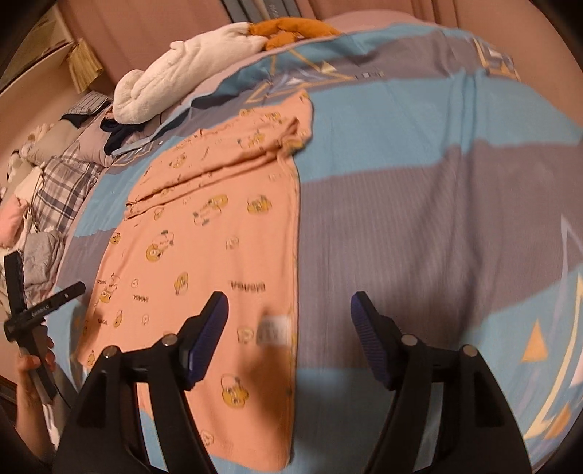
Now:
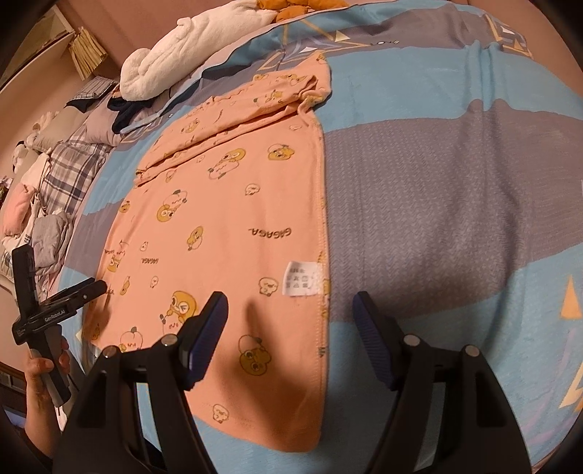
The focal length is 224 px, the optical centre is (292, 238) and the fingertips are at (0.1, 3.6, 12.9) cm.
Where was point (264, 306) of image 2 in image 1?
[241, 352]
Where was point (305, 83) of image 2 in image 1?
[286, 127]
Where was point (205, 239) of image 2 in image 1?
[190, 285]
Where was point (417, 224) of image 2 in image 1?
[378, 285]
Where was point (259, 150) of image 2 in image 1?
[240, 198]
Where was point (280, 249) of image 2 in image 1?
[256, 303]
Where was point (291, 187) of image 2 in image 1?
[267, 243]
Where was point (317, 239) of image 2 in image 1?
[288, 295]
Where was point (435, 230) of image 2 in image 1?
[394, 293]
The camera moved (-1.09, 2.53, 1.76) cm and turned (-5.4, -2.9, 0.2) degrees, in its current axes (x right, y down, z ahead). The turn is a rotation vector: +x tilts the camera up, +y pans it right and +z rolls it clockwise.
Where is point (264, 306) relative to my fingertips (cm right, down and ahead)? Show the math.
In image 1: (241, 352)
Lens distortion: too large to triangulate
Estimated depth ≈ 13.2 cm
Right of the camera ≈ -1.8 cm
Down from the camera ≈ 4.2 cm
From the fingertips = (right, down, depth) − fingertips = (-1.8, 4.2, 13.2) − (0.1, 3.6, 12.9) = (-1.9, 0.6, 0.3) cm
Between the fingers? yes
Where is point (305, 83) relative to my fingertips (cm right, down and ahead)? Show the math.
In image 1: (286, 127)
Lens distortion: too large to triangulate
Estimated depth ≈ 22.3 cm
Right of the camera ≈ 1.6 cm
Down from the camera ≈ -18.7 cm
From the fingertips = (right, down, depth) − fingertips = (1.6, -18.7, 22.3) − (0.1, 3.6, 12.9) = (1.5, -22.3, 9.4) cm
Between the fingers? no
